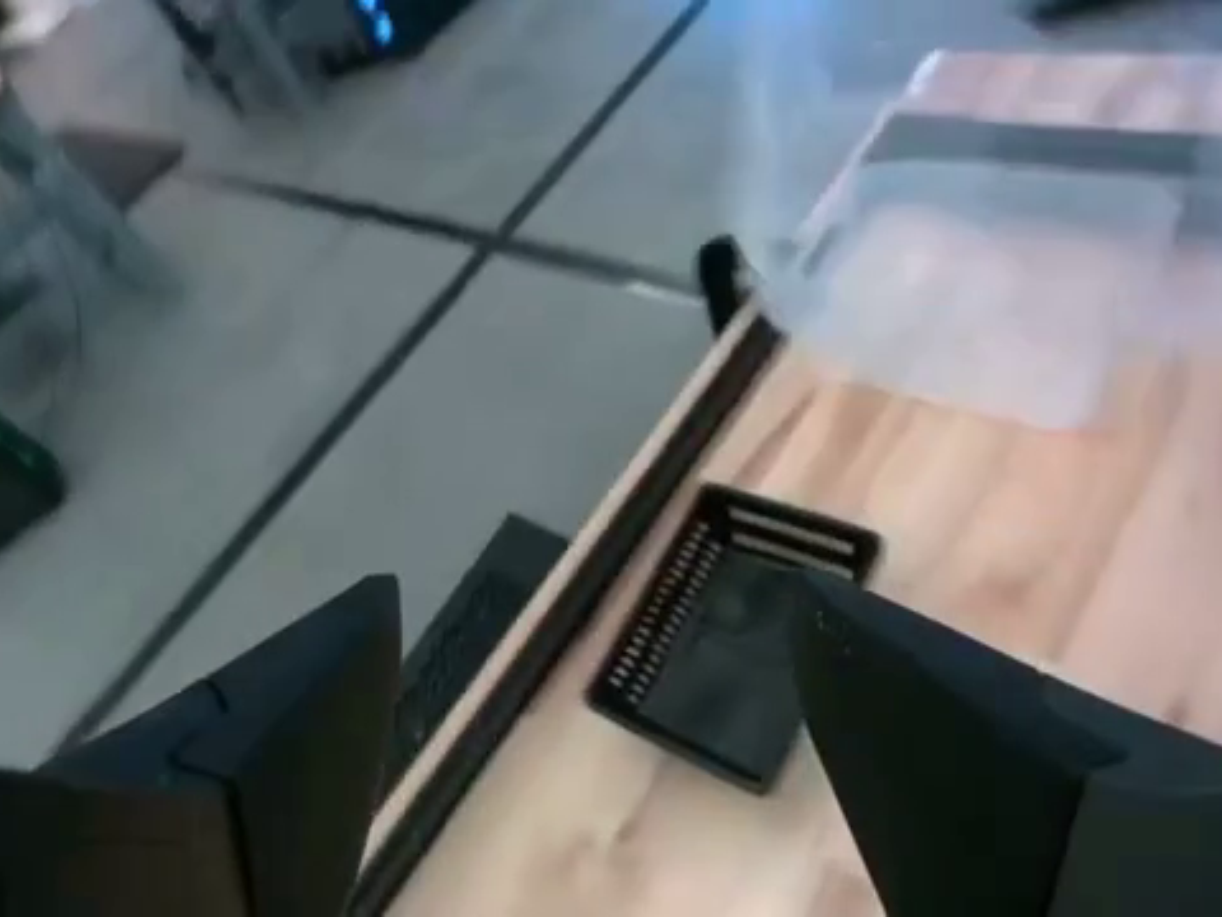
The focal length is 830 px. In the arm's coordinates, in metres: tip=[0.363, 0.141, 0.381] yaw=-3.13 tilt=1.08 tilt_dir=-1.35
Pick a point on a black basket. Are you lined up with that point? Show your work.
Black basket: at (701, 645)
Where the gripper would land if lowered straight down: below the image
Offset right in the image ≈ -0.033 m
Offset up in the image ≈ 0.185 m
Image right, in the arm's axes = (cos(yaw), sin(yaw)) = (cos(-3.13), sin(-3.13)) = (-1.000, -0.012)
Image up, in the arm's axes = (-sin(yaw), cos(yaw)) = (0.012, -1.000)
Move = offset right × image right + offset up × image up = -0.033 × (-1.000, -0.012) + 0.185 × (0.012, -1.000) = (0.035, -0.185) m
Target = tip + move = (0.363, 0.141) + (0.035, -0.185) = (0.398, -0.044) m
Length of the move = √(0.035² + (-0.185)²) = 0.188 m
Lined up (within 0.02 m)? 0.188 ≥ 0.02, so no
